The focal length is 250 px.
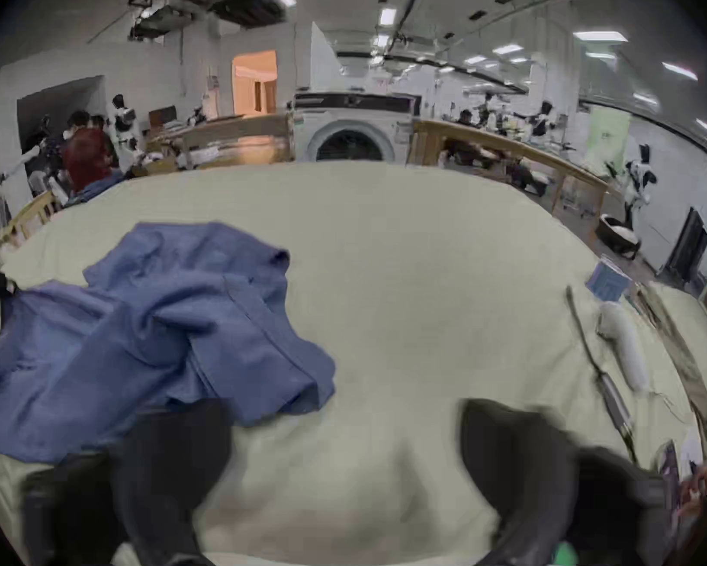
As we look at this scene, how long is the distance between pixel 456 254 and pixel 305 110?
3.678 ft

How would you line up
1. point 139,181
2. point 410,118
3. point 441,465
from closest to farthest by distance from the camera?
point 441,465 → point 139,181 → point 410,118

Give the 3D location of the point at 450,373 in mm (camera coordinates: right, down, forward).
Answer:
(83, 77, 191)

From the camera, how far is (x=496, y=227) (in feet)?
1.46

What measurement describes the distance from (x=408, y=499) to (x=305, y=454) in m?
0.07

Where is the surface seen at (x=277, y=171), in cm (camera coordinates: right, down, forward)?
(-23.1, -34.5, 68.6)

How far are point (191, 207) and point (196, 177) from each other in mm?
354

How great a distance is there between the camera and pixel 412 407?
6.55 inches

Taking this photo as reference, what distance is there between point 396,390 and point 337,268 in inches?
6.47

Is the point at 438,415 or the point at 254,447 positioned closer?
the point at 254,447

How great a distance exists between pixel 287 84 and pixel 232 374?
6.54m

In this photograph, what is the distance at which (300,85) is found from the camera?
175.00 inches

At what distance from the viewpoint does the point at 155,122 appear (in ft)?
10.23

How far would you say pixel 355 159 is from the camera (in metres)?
1.22

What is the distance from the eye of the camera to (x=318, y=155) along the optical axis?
1.19 meters

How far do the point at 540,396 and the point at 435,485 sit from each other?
0.13 metres

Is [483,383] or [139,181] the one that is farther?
[139,181]

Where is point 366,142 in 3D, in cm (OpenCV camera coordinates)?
(7.1, -72.7, 114.3)

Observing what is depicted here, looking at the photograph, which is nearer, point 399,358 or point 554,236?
point 399,358

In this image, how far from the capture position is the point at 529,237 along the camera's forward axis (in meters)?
0.43

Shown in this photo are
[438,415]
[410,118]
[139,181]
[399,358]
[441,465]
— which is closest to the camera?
[441,465]

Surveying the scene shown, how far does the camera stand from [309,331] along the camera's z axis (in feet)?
0.71

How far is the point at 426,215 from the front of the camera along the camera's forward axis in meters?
0.45
